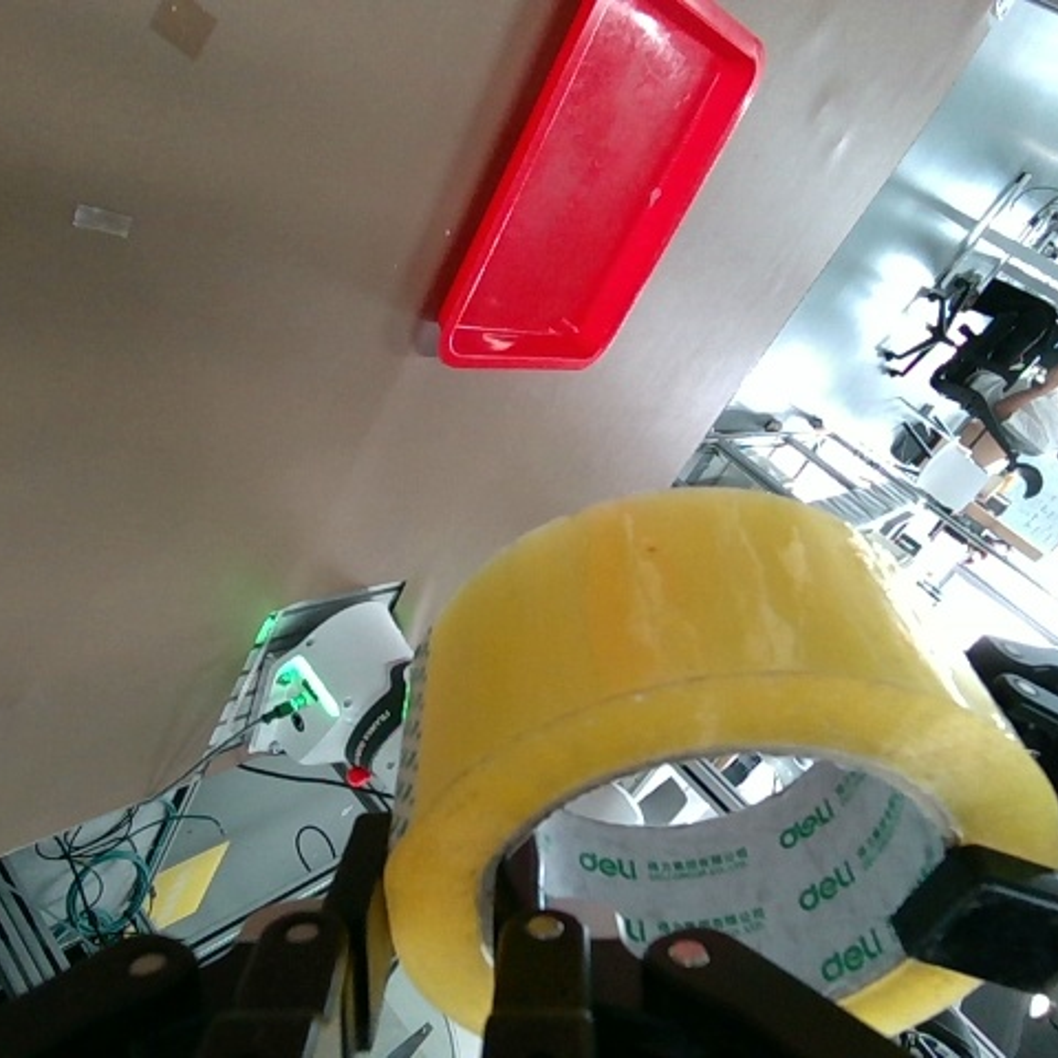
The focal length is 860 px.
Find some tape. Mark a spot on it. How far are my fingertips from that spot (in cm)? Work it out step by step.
Where the fingertips would meet: at (447, 861), depth ≈ 16.4 cm
Tape: at (686, 622), depth ≈ 11.8 cm
Forward = object depth − fingertip depth = 11.8 − 16.4 = -4.6 cm
Right of the fingertips ≈ 3.6 cm
Down from the fingertips ≈ -5.1 cm
Distance = √(forward² + right² + down²) = √((-4.6)² + 3.6² + (-5.1)²) = 7.8 cm
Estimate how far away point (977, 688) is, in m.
0.123
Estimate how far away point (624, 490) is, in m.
1.346
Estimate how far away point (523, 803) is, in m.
0.120
